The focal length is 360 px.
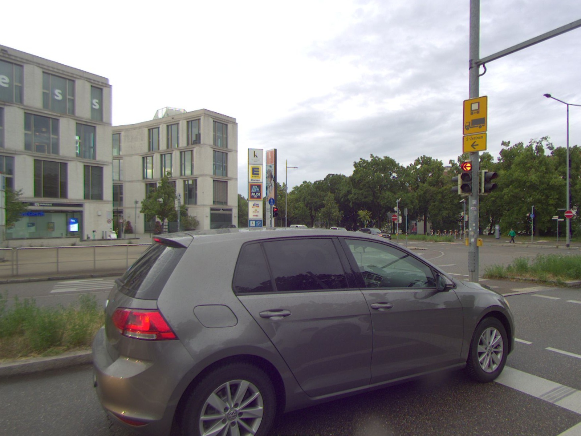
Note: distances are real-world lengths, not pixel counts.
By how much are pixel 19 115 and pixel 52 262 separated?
2491 cm

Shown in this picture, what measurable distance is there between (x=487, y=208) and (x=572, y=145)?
14.4 m

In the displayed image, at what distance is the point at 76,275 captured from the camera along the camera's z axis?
1201 centimetres

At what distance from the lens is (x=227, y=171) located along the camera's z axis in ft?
171

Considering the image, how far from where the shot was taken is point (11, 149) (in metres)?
31.9

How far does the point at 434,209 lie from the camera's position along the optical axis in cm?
5563

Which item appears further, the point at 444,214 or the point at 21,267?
the point at 444,214

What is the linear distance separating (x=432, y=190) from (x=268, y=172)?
99.2 ft

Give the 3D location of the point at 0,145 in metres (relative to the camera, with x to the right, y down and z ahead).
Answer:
(-24.99, -6.05, 31.59)

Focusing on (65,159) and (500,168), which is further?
(500,168)

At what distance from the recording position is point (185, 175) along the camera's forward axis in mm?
50291

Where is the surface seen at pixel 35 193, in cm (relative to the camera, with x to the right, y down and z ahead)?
(-2354, -218, 3363)

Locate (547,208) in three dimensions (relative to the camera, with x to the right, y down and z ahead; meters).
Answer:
(33.39, -1.16, 45.56)

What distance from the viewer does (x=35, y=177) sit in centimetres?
3377

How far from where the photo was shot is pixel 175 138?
5168 cm

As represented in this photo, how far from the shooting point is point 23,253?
18.4m

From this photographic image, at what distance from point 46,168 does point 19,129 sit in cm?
376

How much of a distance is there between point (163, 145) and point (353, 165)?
107ft

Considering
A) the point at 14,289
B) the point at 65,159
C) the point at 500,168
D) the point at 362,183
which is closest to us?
the point at 14,289

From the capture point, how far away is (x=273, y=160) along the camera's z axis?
39450 millimetres

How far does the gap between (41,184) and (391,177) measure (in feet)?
161

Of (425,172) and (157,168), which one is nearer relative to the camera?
(157,168)

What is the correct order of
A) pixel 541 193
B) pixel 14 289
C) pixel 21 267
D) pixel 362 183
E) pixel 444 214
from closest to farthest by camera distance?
1. pixel 14 289
2. pixel 21 267
3. pixel 541 193
4. pixel 444 214
5. pixel 362 183
